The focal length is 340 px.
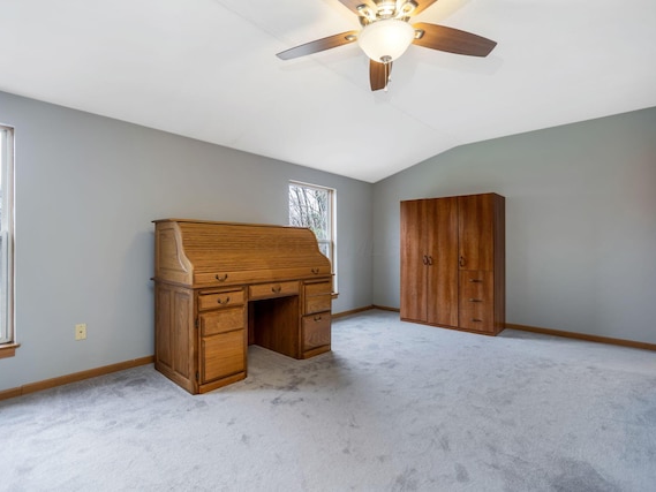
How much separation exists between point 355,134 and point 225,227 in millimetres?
1868

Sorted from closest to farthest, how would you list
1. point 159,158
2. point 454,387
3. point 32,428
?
point 32,428 < point 454,387 < point 159,158

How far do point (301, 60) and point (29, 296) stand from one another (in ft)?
8.66

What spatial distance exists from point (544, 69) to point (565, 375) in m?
2.51

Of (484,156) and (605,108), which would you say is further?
(484,156)

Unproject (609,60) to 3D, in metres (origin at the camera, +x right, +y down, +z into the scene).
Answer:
(2.18, -1.44, 2.63)

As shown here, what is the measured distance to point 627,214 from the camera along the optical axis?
11.8ft

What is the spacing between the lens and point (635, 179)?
3537mm

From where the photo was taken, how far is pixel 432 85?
2981mm

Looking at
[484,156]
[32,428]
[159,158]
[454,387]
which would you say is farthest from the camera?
[484,156]

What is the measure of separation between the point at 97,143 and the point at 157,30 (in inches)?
48.4

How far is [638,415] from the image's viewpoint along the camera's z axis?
7.09ft

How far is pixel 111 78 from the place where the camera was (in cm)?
241

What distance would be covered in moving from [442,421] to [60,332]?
112 inches

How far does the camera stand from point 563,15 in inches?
83.5

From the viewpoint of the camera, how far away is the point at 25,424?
81.2 inches

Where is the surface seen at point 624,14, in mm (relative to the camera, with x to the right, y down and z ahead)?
(1864, -1457, 2137)

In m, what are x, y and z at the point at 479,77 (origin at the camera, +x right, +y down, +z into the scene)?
(1.28, -1.42, 2.87)

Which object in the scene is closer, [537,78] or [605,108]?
[537,78]

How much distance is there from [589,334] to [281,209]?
12.5 ft

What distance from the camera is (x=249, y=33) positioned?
2.18 meters

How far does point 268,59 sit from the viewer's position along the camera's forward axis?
245cm
